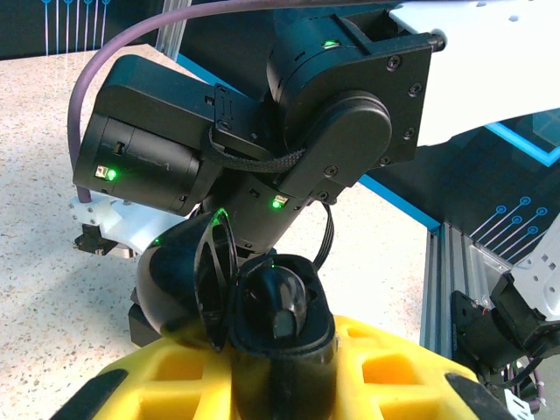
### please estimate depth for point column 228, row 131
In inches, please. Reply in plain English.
From where the picture was taken, point column 228, row 131 is about 6.2 inches away.

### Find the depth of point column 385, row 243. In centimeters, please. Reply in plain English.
Point column 385, row 243 has a depth from the camera of 57.5 centimeters.

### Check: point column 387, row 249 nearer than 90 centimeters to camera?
yes

